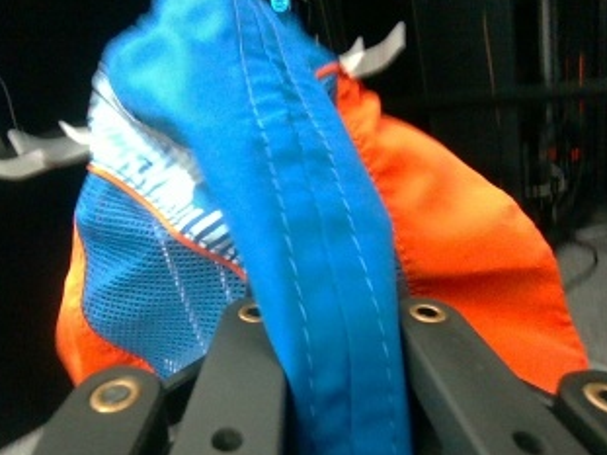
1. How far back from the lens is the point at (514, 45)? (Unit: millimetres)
1416mm
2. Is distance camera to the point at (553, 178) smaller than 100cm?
no
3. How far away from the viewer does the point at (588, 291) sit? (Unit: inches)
63.3in
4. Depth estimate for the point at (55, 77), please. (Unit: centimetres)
104.7cm
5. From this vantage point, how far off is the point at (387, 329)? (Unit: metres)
0.072m
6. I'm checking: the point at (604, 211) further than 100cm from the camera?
yes
